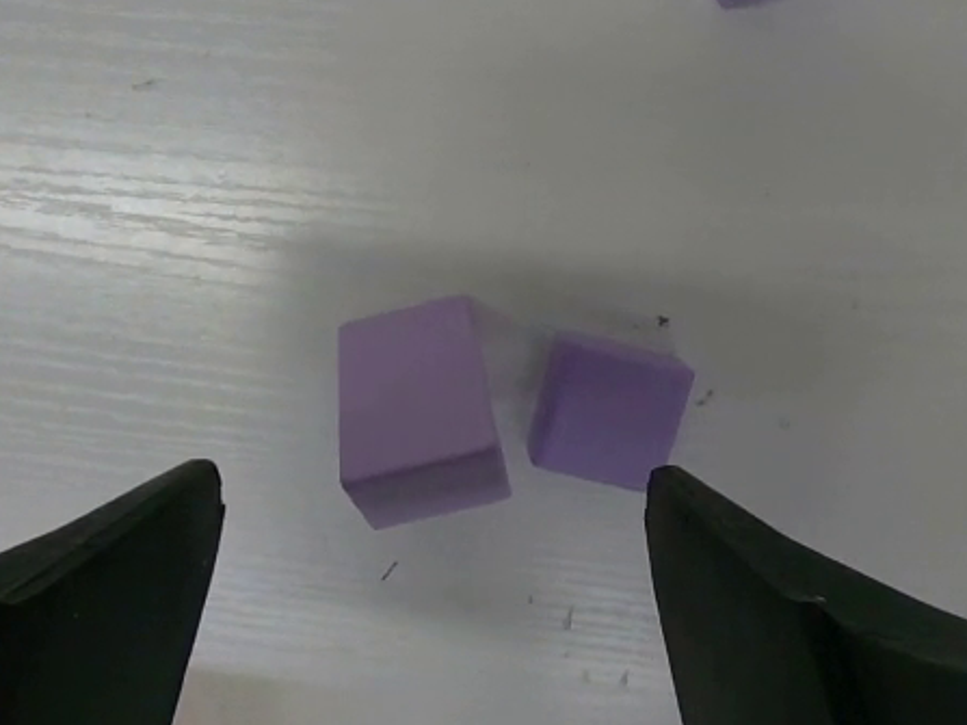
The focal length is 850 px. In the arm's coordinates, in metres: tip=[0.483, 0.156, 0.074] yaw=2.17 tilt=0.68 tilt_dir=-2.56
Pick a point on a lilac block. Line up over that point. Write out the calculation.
Lilac block: pixel (416, 427)
Going straight down, the gripper lands at: (430, 467)
Error right in the picture ~ -0.002 m
Error up in the picture ~ 0.005 m
Picture right, in the arm's axes = (cos(yaw), sin(yaw)) = (cos(2.17), sin(2.17)) = (-0.564, 0.826)
Picture up, in the arm's axes = (-sin(yaw), cos(yaw)) = (-0.826, -0.564)
Move = error right * picture right + error up * picture up = -0.002 * (-0.564, 0.826) + 0.005 * (-0.826, -0.564) = (-0.003, -0.004) m
Target = tip + move = (0.483, 0.156) + (-0.003, -0.004) = (0.480, 0.152) m
Length of the move = sqrt((-0.003)**2 + (-0.004)**2) = 0.005 m
Lined up already (within 0.02 m)? 0.005 < 0.02, so yes
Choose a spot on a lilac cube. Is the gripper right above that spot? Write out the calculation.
Lilac cube: pixel (613, 399)
Going straight down, the gripper lands at: (430, 467)
Error right in the picture ~ 0.040 m
Error up in the picture ~ 0.005 m
Picture right, in the arm's axes = (cos(yaw), sin(yaw)) = (cos(2.17), sin(2.17)) = (-0.564, 0.826)
Picture up, in the arm's axes = (-sin(yaw), cos(yaw)) = (-0.826, -0.564)
Move = error right * picture right + error up * picture up = 0.040 * (-0.564, 0.826) + 0.005 * (-0.826, -0.564) = (-0.027, 0.030) m
Target = tip + move = (0.483, 0.156) + (-0.027, 0.030) = (0.456, 0.186) m
Length of the move = sqrt((-0.027)**2 + 0.030**2) = 0.040 m
Lined up (within 0.02 m)? 0.040 >= 0.02, so no
